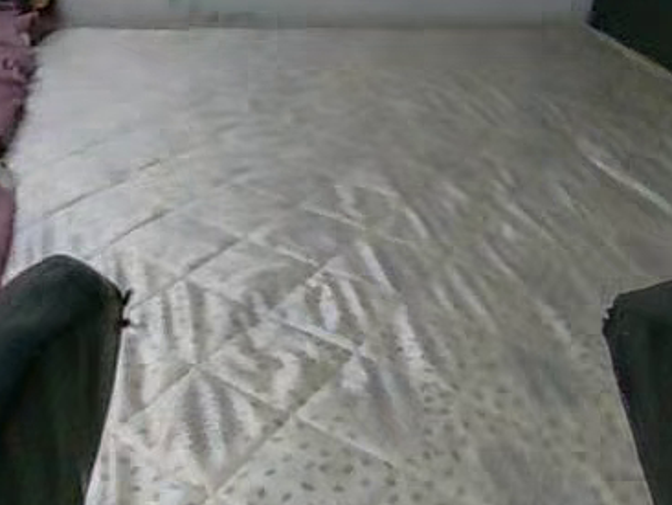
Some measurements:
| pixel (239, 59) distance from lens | 50 inches |
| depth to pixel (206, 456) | 22 inches |
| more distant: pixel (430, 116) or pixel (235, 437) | Pixel (430, 116) |
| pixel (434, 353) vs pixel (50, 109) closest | Pixel (434, 353) |
